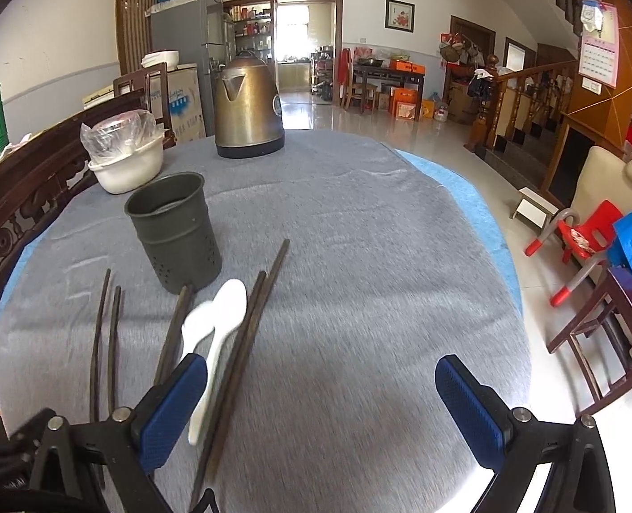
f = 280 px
The spot at pixel (x=147, y=172) is at a depth of 46.4 centimetres.
The spot at pixel (x=270, y=216) is at a depth of 36.2 centimetres.
In this photo, of the spot at pixel (x=365, y=285) and the spot at pixel (x=223, y=326), the one closer to the camera is the spot at pixel (x=223, y=326).
Seen from the camera, the spot at pixel (x=499, y=188) lies at a depth of 190.2 centimetres.
From where the picture was taken, the spot at pixel (x=206, y=351) is about 20.9 centimetres away.
Between the spot at pixel (x=147, y=172) and the spot at pixel (x=223, y=326), the distance is 43.2 centimetres.
